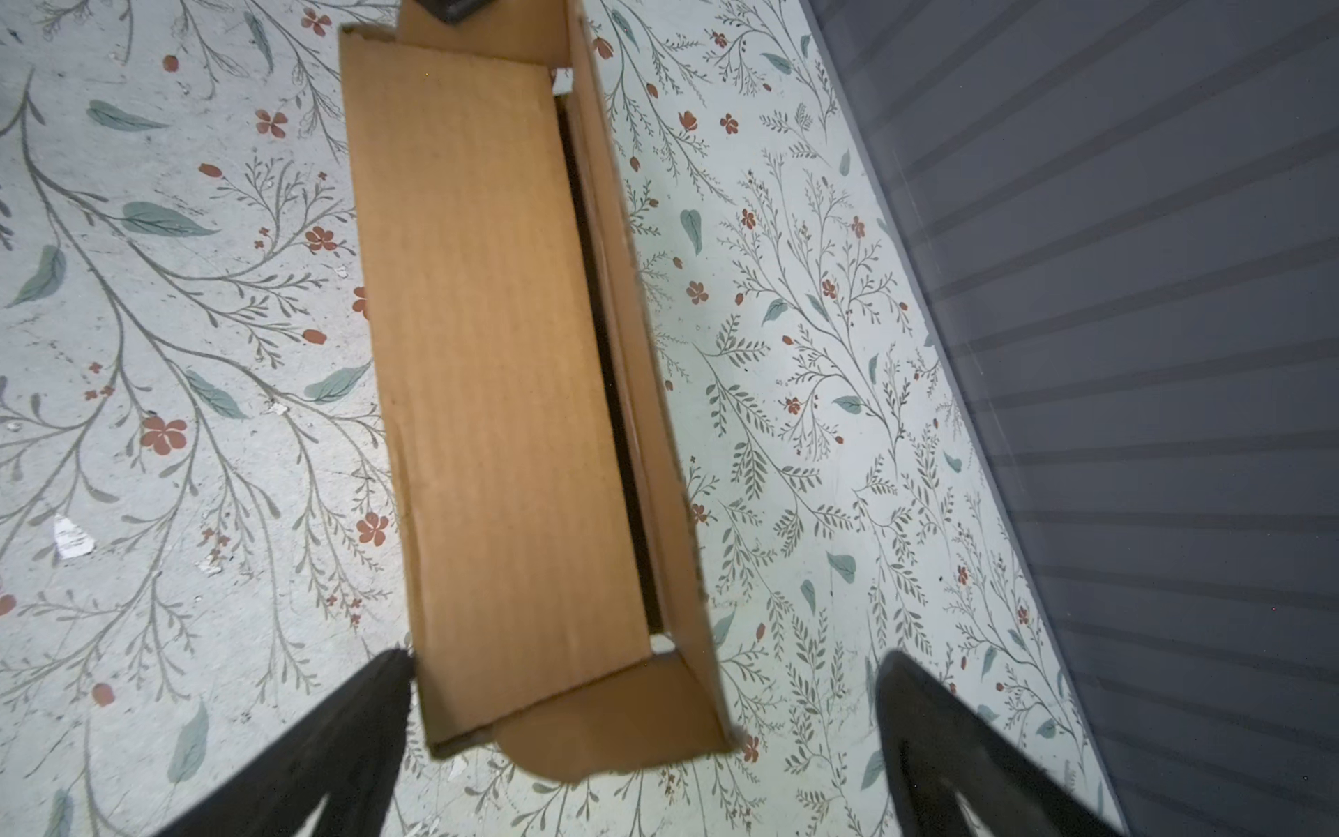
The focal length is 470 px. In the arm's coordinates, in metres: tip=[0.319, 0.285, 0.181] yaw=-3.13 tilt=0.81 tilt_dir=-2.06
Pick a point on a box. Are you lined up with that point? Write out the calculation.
Box: at (546, 527)
Spot straight below the gripper: (625, 666)
Gap right in the picture ≈ -0.017 m
Gap up in the picture ≈ 0.027 m
Picture right, in the arm's axes = (cos(yaw), sin(yaw)) = (cos(-3.13), sin(-3.13)) = (-1.000, -0.012)
Picture up, in the arm's axes = (-sin(yaw), cos(yaw)) = (0.012, -1.000)
Move = gap right · picture right + gap up · picture up = -0.017 · (-1.000, -0.012) + 0.027 · (0.012, -1.000) = (0.017, -0.027) m
Goal = tip + move = (0.319, 0.285) + (0.017, -0.027) = (0.336, 0.258) m
Distance to move = √(0.017² + (-0.027)²) = 0.032 m
Lined up (within 0.02 m)? 0.032 ≥ 0.02, so no
